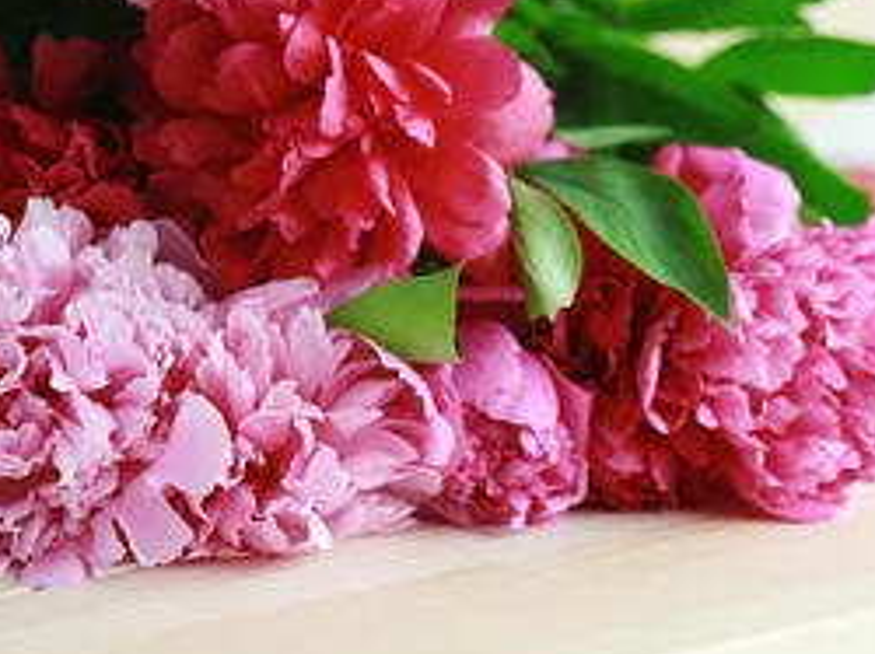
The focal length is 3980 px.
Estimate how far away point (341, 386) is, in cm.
87.0
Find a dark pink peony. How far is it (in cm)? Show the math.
Location: (341, 113)
Edge pixels: (138, 145), (540, 82)
Size in pixels = √((540 - 138)² + (145 - 82)²) = 407 px
Physical size ≈ 8.7 cm
Distance from the camera = focal length × physical size / size in pixels = 3980 × 8.7 / 407 = 85.1 cm
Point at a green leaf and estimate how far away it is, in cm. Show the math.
Location: (642, 222)
Edge pixels: (533, 162), (729, 288)
Size in pixels = √((729 - 533)² + (288 - 162)²) = 233 px
Physical size ≈ 5.2 cm
Distance from the camera = focal length × physical size / size in pixels = 3980 × 5.2 / 233 = 88.8 cm
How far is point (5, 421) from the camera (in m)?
0.846
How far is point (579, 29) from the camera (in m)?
0.975
